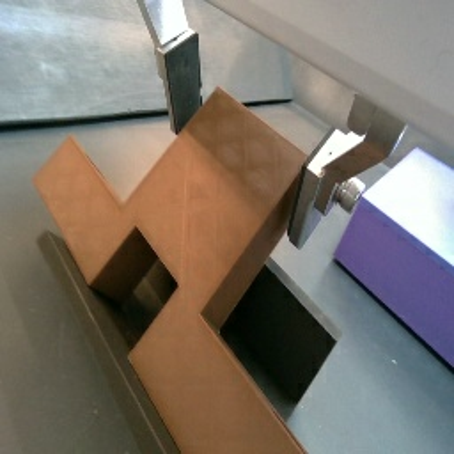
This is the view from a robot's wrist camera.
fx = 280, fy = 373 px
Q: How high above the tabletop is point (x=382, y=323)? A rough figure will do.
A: Its height is 0 in.
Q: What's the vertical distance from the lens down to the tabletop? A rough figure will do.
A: The camera is at 5 in.
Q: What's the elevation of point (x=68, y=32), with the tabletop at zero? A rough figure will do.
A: Its height is 2 in.
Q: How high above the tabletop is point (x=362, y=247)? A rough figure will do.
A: Its height is 1 in.
